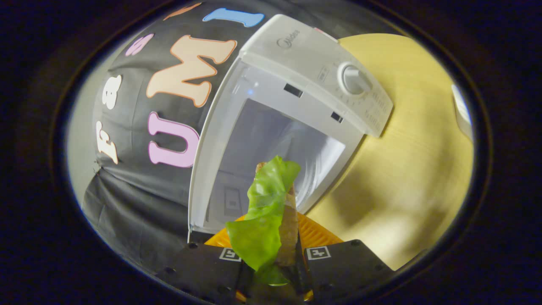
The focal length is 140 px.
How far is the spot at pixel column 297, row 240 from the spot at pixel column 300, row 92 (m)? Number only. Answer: 0.165
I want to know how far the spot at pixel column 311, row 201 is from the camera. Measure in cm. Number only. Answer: 27.4
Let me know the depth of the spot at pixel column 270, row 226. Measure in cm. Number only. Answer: 7.4
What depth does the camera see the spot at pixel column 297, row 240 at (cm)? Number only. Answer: 7.6
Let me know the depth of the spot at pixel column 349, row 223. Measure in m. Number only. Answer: 0.202
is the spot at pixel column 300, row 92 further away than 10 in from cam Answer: No.
